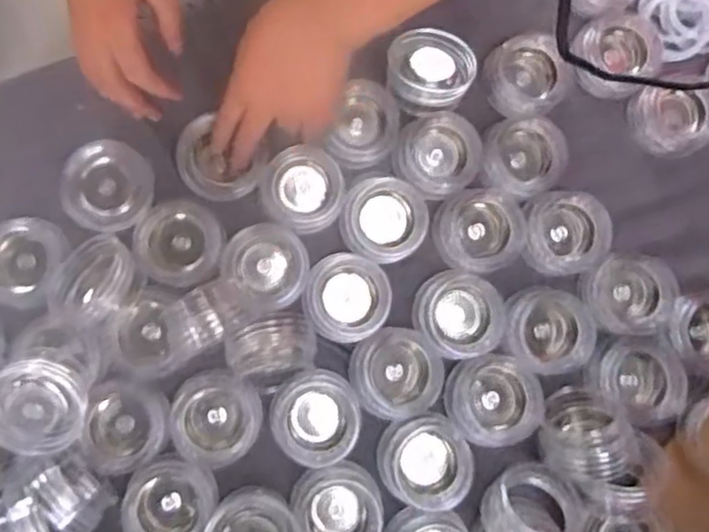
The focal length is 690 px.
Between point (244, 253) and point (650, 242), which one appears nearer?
point (244, 253)

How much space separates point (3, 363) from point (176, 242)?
0.140 metres

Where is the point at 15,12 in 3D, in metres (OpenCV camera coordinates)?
(-0.585, -0.435, 1.110)

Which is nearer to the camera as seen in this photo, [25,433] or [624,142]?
[25,433]

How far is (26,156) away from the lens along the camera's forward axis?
1.663 ft

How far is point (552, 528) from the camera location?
51.4 cm

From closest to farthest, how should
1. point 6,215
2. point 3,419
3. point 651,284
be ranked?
1. point 3,419
2. point 6,215
3. point 651,284

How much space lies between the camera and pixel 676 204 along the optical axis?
57.1 centimetres

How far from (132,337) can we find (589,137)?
0.389 meters

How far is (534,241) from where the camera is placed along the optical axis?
0.529 metres

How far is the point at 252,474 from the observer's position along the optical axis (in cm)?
53.4

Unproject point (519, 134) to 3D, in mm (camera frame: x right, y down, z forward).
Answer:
(127, -103, 536)

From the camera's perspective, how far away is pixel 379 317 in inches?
19.79

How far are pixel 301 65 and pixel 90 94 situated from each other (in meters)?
0.199

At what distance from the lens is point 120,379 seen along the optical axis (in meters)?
0.495

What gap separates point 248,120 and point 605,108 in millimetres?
297

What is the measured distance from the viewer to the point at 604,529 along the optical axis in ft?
1.687

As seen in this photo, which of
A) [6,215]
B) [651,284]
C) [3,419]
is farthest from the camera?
[651,284]

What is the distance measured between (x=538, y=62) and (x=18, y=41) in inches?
37.04

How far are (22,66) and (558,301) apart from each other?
0.983 meters

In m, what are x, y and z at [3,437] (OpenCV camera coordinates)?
(-0.223, 0.108, 0.436)

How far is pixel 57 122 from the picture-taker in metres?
0.517
